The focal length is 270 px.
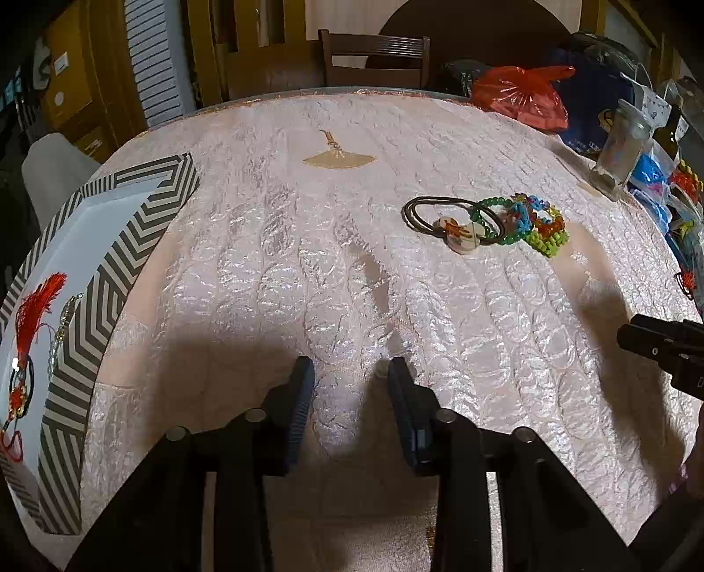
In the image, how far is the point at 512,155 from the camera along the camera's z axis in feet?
0.970

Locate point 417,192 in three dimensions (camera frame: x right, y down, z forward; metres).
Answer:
(0.055, -0.089, 0.216)

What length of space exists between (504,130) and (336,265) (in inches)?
17.73

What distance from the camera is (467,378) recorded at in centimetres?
12.4

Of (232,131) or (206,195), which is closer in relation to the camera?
(206,195)

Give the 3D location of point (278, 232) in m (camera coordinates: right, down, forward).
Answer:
(-0.052, -0.045, 0.182)

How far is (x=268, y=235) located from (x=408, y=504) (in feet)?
0.594

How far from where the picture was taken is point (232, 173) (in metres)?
0.236

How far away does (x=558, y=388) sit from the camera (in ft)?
0.385

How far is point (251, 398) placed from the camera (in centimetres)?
11.7

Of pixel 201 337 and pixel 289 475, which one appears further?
pixel 201 337

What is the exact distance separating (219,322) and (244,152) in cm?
22.7

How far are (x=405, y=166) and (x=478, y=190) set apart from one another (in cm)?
7.6

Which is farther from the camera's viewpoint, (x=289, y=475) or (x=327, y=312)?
(x=327, y=312)

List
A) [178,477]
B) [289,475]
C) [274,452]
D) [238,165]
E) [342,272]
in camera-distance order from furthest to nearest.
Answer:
[238,165] > [342,272] > [289,475] > [274,452] > [178,477]

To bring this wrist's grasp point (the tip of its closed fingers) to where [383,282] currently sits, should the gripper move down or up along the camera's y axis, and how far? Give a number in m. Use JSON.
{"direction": "up", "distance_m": 0.043}

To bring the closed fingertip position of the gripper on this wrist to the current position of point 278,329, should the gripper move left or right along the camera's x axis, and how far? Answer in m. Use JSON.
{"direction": "left", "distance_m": 0.039}

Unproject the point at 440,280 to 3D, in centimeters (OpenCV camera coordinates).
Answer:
(5.4, -0.9, 16.0)

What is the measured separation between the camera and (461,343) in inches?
5.34

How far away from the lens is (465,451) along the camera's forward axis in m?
0.060

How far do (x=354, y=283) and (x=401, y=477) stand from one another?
0.351ft

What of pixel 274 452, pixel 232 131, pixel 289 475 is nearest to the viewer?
pixel 274 452

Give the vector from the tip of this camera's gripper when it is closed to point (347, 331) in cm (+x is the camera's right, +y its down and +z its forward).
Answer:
(-0.3, -1.6, 0.9)

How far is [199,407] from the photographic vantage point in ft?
0.365

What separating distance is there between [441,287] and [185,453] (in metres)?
0.151

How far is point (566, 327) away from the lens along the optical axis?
0.141 m

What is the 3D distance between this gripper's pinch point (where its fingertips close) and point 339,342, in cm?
1.4
